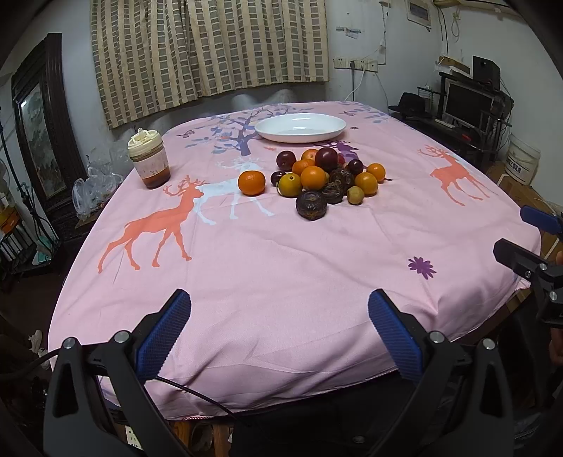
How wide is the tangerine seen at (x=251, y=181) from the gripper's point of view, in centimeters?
4 centimeters

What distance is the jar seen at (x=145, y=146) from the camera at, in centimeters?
36 centimeters

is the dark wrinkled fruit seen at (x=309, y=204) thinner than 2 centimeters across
No

